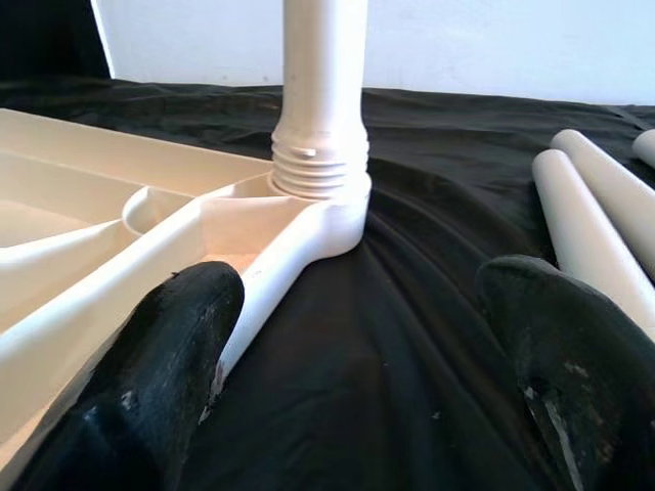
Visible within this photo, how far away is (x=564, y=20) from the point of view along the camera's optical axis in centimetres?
42.6

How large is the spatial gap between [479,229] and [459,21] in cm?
29.7

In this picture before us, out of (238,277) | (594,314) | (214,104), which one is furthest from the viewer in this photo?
(214,104)

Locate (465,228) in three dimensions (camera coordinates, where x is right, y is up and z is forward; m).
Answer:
(0.081, 0.008, 0.247)

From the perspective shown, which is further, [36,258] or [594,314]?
[36,258]

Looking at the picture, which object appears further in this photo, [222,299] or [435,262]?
[435,262]

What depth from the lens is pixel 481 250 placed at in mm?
226

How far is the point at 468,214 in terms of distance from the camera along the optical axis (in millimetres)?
262

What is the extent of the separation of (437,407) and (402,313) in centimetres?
4.8

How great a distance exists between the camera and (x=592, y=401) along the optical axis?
0.064 meters

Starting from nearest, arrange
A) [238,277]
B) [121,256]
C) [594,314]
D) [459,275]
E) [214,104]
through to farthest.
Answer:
1. [594,314]
2. [238,277]
3. [121,256]
4. [459,275]
5. [214,104]

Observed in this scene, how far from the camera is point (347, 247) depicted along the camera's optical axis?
213mm

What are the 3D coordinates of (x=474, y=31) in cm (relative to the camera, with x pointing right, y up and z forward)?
(15.3, 22.4, 43.7)

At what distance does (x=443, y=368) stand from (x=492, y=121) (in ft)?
1.123

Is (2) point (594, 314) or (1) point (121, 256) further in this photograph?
(1) point (121, 256)

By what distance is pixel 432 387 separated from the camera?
14.0 cm

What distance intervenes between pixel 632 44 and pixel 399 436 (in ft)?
1.662

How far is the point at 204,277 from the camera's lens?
0.280 ft

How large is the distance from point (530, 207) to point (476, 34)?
10.30 inches

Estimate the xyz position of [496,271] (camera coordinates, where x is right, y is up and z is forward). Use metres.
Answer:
(0.037, -0.007, 0.091)

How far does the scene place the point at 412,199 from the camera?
0.273 m

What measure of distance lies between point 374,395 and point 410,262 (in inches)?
3.40

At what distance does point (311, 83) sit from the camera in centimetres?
18.0
